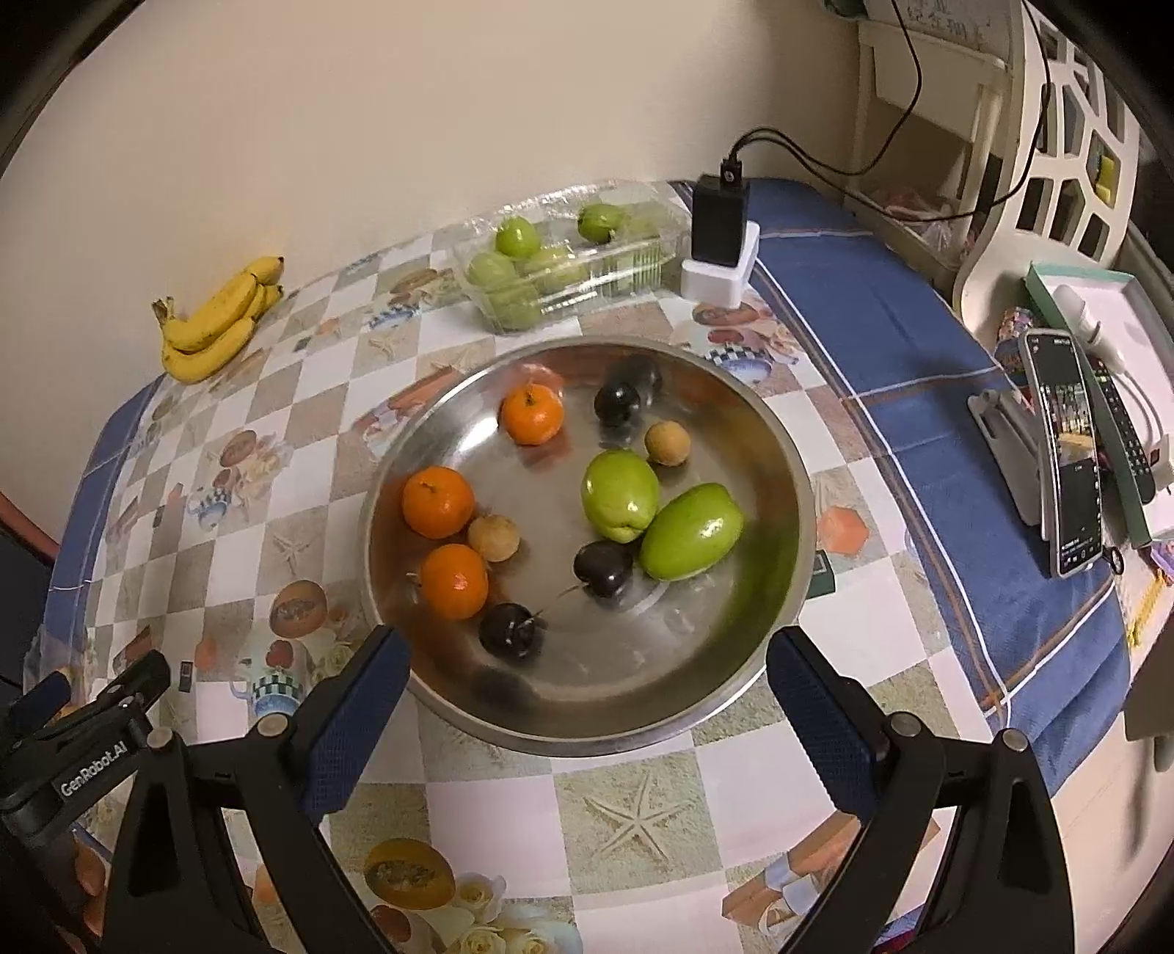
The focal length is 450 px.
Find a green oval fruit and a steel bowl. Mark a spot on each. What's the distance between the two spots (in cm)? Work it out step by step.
Green oval fruit: at (695, 531), depth: about 19.8 cm
Steel bowl: at (629, 671), depth: about 20.3 cm
Offset in the image plane: about 7.2 cm
Depth offset = 20.3 - 19.8 = 0.5 cm
Total distance = sqrt(offset in the image plane^2 + depth offset^2) = sqrt(7.2^2 + 0.5^2) = 7.2 cm
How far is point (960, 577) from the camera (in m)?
0.191
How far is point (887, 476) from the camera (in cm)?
22.9
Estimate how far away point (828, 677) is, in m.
0.079
